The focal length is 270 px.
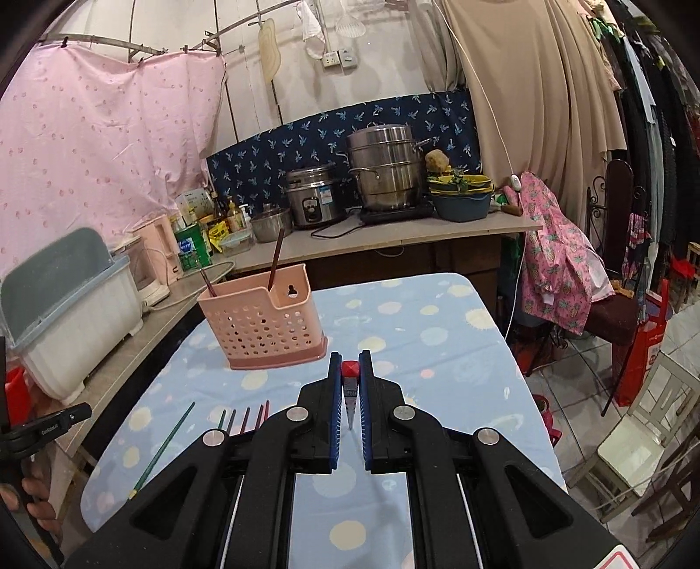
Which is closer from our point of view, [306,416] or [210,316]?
[306,416]

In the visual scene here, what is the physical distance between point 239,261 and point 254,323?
0.633 m

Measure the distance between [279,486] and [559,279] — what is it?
1.051 m

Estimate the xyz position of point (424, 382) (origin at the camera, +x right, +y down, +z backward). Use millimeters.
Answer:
(97, 118, -341)

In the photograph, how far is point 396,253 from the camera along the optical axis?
0.911 meters

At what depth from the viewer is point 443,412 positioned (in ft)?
0.954

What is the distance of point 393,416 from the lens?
70mm

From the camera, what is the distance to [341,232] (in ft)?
3.286

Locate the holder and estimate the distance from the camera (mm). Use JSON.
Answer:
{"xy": [262, 328], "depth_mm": 407}

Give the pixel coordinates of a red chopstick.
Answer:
(350,370)

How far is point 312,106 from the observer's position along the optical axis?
3.872 ft

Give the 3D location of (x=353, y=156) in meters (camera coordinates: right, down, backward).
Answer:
(0.006, -0.521, -0.931)

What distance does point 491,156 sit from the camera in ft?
3.281

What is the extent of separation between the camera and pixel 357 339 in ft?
1.509

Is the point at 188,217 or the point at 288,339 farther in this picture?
the point at 188,217

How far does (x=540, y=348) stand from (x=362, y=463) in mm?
1201

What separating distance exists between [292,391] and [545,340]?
120.2cm

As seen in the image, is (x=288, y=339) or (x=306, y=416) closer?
(x=306, y=416)

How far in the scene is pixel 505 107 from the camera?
85.5cm

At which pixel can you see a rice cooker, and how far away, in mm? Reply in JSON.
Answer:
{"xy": [310, 201], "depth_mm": 1060}
